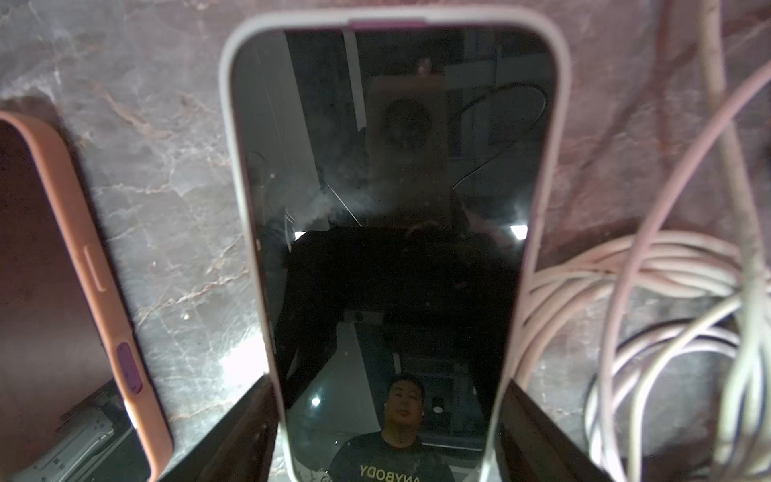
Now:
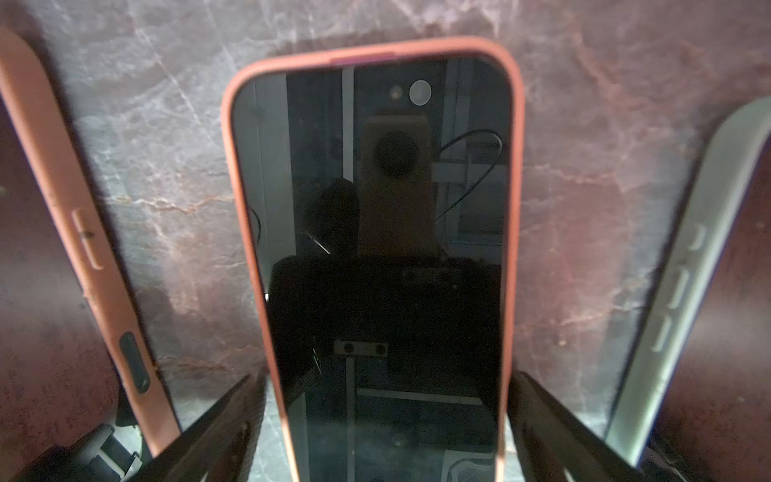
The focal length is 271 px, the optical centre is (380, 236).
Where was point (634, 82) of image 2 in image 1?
[158, 122]
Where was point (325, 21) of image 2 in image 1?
out of view
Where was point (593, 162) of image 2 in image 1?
[152, 178]
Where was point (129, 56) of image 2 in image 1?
out of view
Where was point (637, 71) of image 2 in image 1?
[156, 114]
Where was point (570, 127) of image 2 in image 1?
[127, 156]
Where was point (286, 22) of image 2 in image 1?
out of view
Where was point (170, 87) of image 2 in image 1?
out of view
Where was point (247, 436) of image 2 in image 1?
on the gripper
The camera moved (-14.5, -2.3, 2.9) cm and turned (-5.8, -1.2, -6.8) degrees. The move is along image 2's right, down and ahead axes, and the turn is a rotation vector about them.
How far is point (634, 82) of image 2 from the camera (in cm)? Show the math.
Same point in image 1: (158, 122)
Lens distortion: small, but non-square pixels can throw off triangulation
Depth by eye ≈ 7.2 cm
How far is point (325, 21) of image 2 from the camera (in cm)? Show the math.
Same point in image 1: out of view, so can't triangulate
Depth by eye ≈ 7.1 cm
